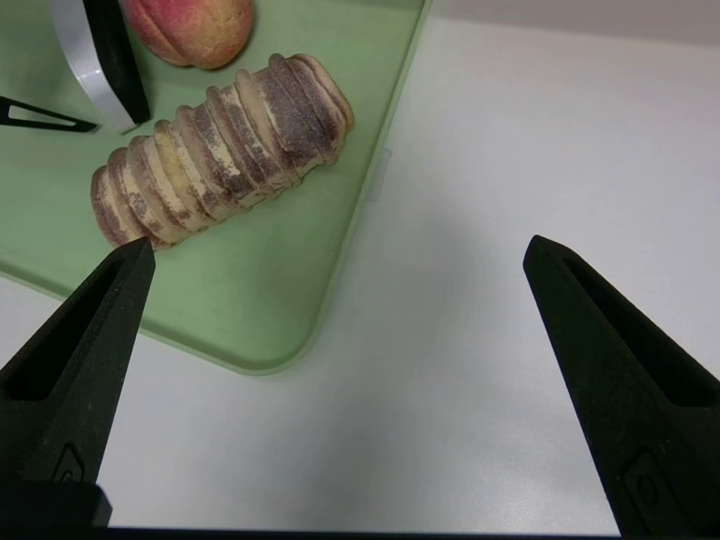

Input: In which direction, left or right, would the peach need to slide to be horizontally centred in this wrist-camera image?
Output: right
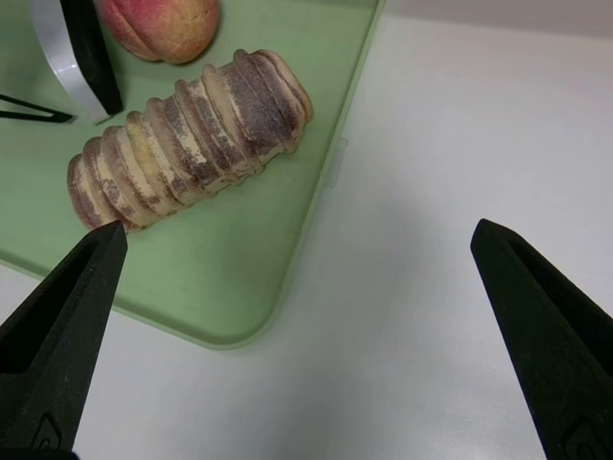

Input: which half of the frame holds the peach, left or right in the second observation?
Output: left
